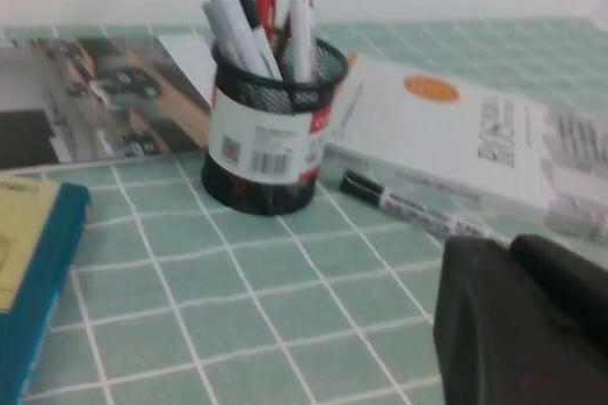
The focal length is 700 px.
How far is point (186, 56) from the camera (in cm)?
71.1
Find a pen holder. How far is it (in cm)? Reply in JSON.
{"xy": [268, 122], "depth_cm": 45.4}
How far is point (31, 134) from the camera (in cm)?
55.0
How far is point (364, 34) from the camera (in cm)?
79.9
